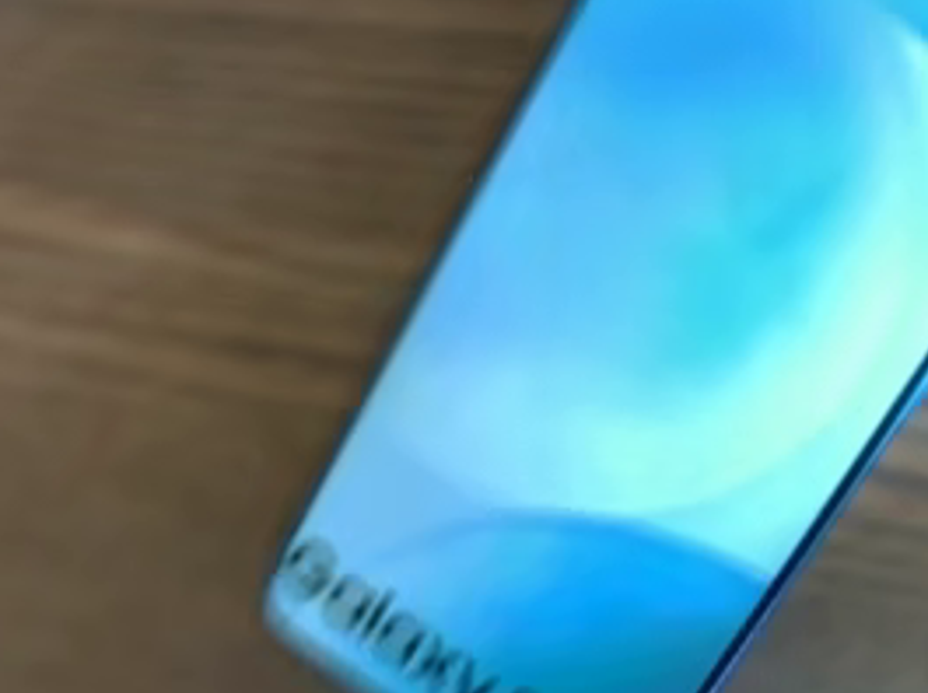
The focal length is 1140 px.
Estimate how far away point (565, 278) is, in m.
0.180
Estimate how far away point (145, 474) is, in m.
0.218
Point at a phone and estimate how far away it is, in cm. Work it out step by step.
Pixel: (852, 50)
Edges: (492, 158), (894, 426)
Apparent size = sqrt((894 - 492)**2 + (426 - 158)**2) = 483 px
True size ~ 7.5 cm
Depth = focal length * true size / apparent size = 1140 * 7.5 / 483 = 17.7 cm
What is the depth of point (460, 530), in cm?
19.2
